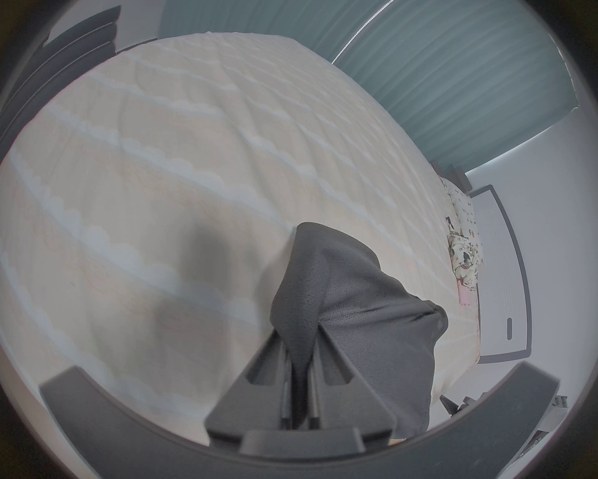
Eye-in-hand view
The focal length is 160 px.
The surface at <210, 207> has a depth from the camera of 10.8 cm.
As for the surface at <158, 175> and the surface at <218, 166>, the farther away is the surface at <218, 166>.
The picture puts the surface at <312, 95> at a depth of 26.4 cm.
